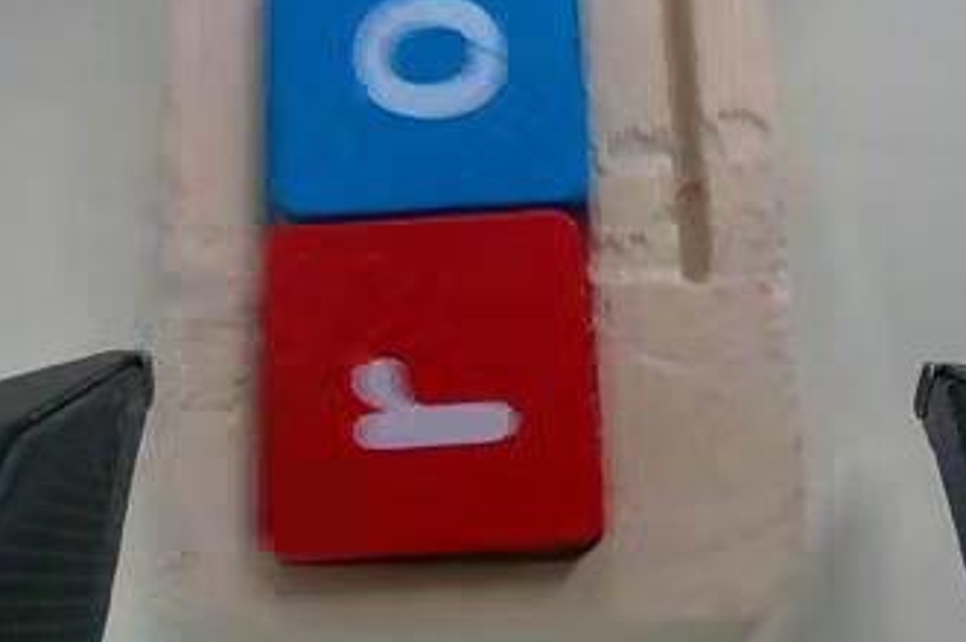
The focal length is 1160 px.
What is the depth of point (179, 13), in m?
0.129
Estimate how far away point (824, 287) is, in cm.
12.9
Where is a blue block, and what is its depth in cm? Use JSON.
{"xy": [424, 71], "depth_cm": 11.9}
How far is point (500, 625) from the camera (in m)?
0.111
